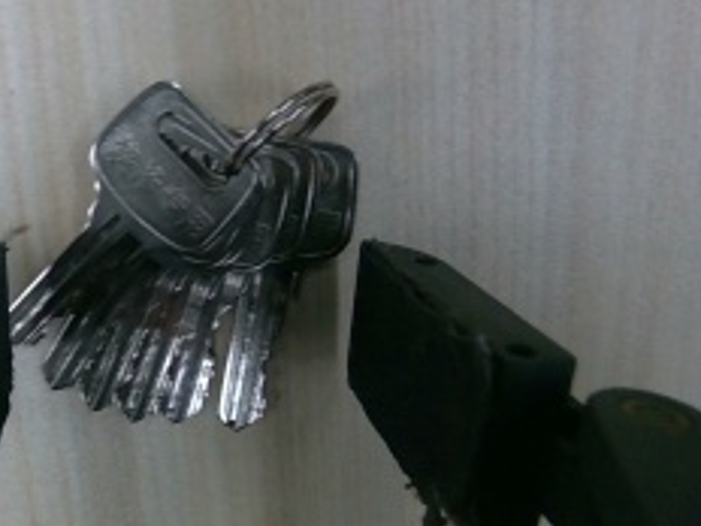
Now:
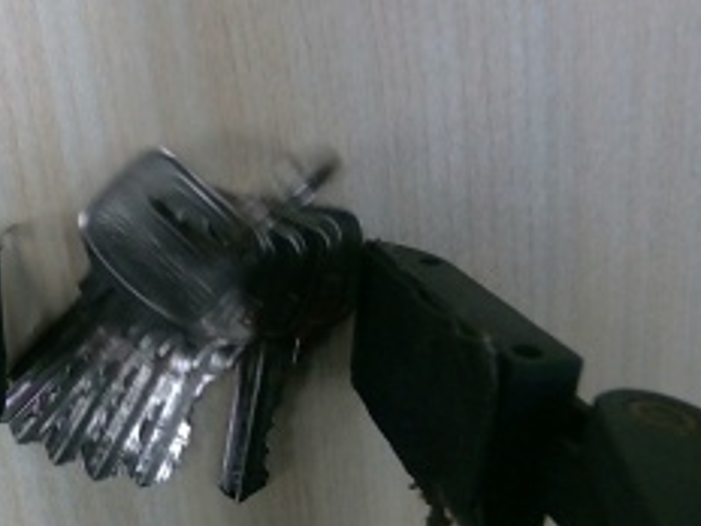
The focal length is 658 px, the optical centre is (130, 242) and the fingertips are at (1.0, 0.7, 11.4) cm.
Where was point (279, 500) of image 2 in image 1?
[272, 436]
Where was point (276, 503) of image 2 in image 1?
[269, 439]
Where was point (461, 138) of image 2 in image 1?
[467, 89]
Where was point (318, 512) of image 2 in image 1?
[311, 454]
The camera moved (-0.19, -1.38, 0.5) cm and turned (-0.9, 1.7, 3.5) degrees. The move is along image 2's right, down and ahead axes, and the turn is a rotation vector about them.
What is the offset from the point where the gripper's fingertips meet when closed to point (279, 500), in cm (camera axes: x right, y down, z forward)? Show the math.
Match in image 1: (272, 436)
Lens distortion: small
Without the rotation = (272, 436) rotated by (0.9, -1.7, -3.5) degrees = (262, 415)
Disparity in y = 415 - 500 = -85 px
Pixels from centre = 415 - 242 = 173 px
Depth = (focal length × move down - pixels from centre × move ahead) / disparity = (658 × (-1.38) - 173 × 0.5) / (-85) = (-908.04 - 86.5) / (-85) = -994.54 / (-85) = 11.7 cm
Right of the camera = (x - centre x) × depth / focal length = (279 - 130) × 11.7 / 658 = 2.6 cm
Down from the camera = (y - centre y) × depth / focal length = (500 - 242) × 11.7 / 658 = 4.6 cm
From the fingertips = (right, down, depth) - fingertips = (2.6, 4.6, 11.7) - (1.0, 0.7, 11.4) = (1.6, 3.9, 0.3) cm
Is that point where the fingertips would close? no
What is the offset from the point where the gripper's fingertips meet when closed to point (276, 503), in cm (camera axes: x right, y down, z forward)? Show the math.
Match in image 1: (269, 439)
Lens distortion: small
Without the rotation = (269, 439) rotated by (0.9, -1.7, -3.5) degrees = (259, 418)
Disparity in y = 418 - 503 = -85 px
Pixels from centre = 418 - 242 = 176 px
Depth = (focal length × move down - pixels from centre × move ahead) / disparity = (658 × (-1.38) - 176 × 0.5) / (-85) = (-908.04 - 88) / (-85) = -996.04 / (-85) = 11.7 cm
Right of the camera = (x - centre x) × depth / focal length = (276 - 130) × 11.7 / 658 = 2.6 cm
Down from the camera = (y - centre y) × depth / focal length = (503 - 242) × 11.7 / 658 = 4.6 cm
From the fingertips = (right, down, depth) - fingertips = (2.6, 4.6, 11.7) - (1.0, 0.7, 11.4) = (1.6, 3.9, 0.3) cm
Is that point where the fingertips would close? no
